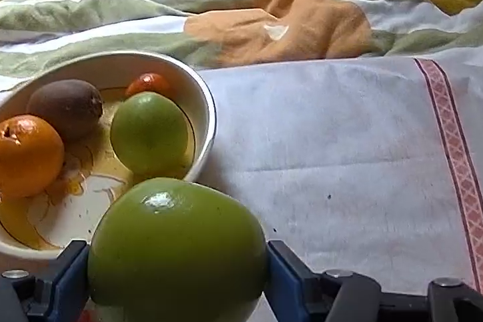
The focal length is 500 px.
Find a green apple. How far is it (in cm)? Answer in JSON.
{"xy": [179, 254], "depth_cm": 11.6}
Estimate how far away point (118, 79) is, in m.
0.42
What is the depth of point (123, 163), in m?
0.34
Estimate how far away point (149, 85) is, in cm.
37.0
